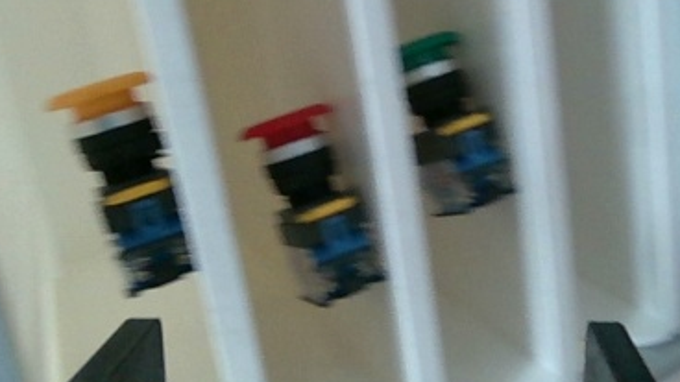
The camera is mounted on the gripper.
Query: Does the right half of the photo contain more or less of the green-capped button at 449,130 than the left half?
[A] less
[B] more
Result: B
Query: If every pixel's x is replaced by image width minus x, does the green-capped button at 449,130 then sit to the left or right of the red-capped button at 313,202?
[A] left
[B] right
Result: A
